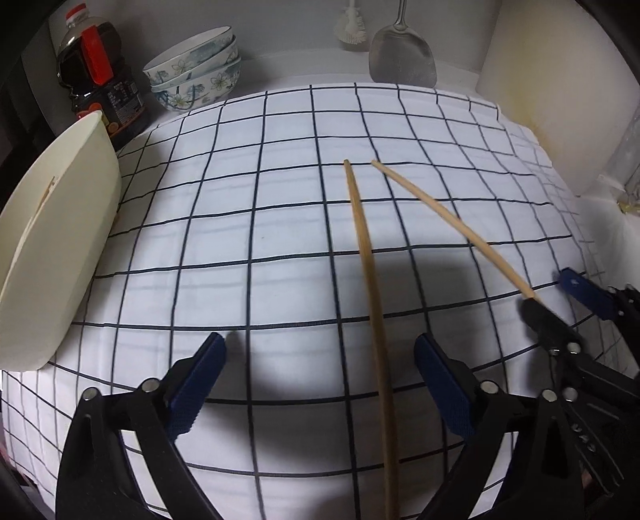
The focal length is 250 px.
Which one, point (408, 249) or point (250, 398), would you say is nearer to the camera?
point (250, 398)

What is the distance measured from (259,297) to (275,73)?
1.096 ft

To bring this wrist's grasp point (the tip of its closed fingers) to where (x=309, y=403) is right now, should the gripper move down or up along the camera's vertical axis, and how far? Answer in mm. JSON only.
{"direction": "down", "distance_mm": 29}

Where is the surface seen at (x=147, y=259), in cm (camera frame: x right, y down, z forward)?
(-11.8, -0.5, 13.9)

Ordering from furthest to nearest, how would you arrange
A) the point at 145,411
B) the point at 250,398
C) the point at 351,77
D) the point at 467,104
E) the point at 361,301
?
1. the point at 351,77
2. the point at 467,104
3. the point at 361,301
4. the point at 250,398
5. the point at 145,411

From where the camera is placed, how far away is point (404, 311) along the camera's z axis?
12.3 centimetres

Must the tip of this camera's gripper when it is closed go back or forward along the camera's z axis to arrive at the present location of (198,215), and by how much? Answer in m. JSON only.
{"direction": "forward", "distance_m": 0.024}

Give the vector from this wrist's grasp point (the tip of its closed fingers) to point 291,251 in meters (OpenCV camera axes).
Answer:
(-0.016, -0.044, 0.010)

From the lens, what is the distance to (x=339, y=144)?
186 millimetres

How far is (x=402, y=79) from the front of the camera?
8.64 inches

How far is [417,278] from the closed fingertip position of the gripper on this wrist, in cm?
6.2

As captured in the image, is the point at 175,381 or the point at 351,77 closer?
the point at 175,381

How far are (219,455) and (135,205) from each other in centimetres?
19.9

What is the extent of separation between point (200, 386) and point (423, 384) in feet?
0.335

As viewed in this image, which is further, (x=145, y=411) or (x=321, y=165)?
(x=321, y=165)

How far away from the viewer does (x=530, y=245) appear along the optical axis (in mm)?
140

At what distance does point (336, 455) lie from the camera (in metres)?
0.090

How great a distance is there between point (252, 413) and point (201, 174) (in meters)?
0.177

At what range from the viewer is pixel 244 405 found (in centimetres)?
10.2

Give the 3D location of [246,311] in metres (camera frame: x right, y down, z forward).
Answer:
(-0.039, 0.023, 0.124)

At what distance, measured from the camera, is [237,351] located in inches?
4.50

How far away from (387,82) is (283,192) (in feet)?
0.689

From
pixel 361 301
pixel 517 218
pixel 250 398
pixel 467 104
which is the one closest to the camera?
pixel 250 398

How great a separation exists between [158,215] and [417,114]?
259mm

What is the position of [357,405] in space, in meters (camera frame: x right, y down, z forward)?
(0.017, 0.065, 0.102)

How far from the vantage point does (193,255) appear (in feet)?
0.459

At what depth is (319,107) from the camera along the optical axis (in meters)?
0.202
